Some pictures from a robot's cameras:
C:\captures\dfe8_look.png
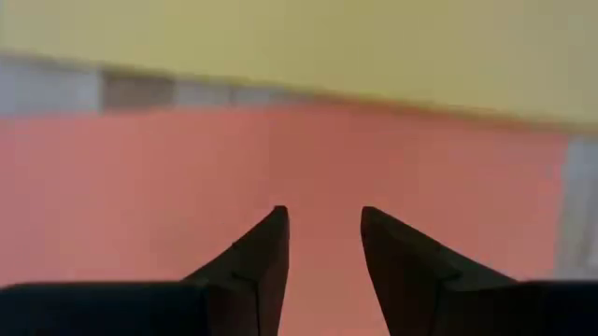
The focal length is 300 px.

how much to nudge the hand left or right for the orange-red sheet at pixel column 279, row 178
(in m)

0.020 m to the left, approximately.

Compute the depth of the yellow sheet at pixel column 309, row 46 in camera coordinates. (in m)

It's 0.129 m away.

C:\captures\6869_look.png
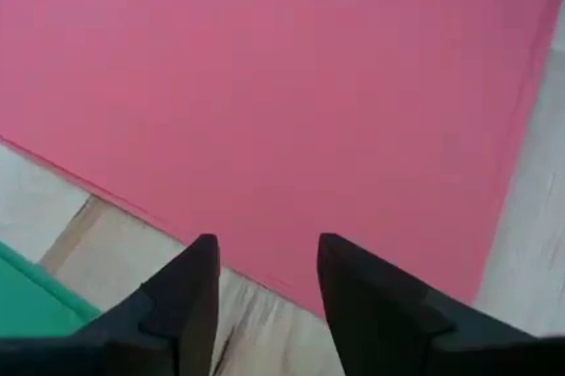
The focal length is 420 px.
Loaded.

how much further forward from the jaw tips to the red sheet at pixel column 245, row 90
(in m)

Around 0.107 m forward.

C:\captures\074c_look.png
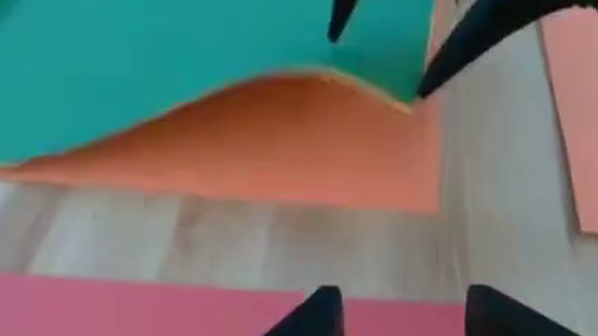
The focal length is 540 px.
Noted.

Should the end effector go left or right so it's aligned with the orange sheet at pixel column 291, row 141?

It's left for the orange sheet at pixel column 291, row 141.

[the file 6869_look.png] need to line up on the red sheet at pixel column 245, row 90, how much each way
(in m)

The move is 0.006 m to the left and 0.028 m up.

